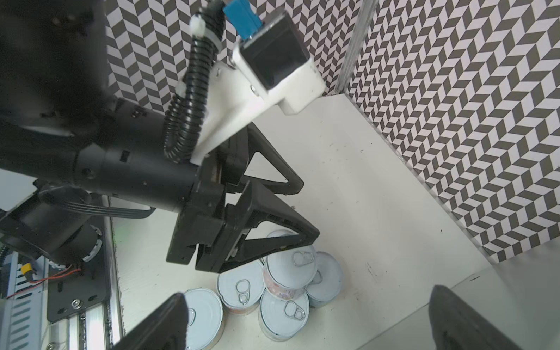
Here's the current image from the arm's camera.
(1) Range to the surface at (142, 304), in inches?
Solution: 15
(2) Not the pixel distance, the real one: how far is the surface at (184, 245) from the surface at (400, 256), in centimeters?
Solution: 47
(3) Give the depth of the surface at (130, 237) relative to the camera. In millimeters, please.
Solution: 449
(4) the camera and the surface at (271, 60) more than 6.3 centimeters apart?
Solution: Yes.
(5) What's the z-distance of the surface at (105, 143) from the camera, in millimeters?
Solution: 139
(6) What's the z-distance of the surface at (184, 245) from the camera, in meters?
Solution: 0.16
